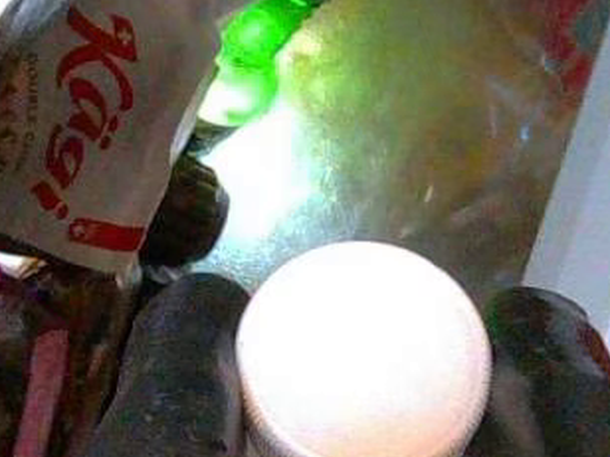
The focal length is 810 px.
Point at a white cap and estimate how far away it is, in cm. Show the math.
Pixel: (363, 345)
Edges: (243, 397), (489, 356)
Span in the image = sqrt((489 - 243)^2 + (397 - 356)^2) = 249 px
True span ≈ 2.7 cm
Depth = focal length * true span / span in the image = 810 * 2.7 / 249 = 8.8 cm
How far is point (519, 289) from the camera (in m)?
0.095
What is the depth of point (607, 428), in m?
0.070
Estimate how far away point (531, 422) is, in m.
0.075
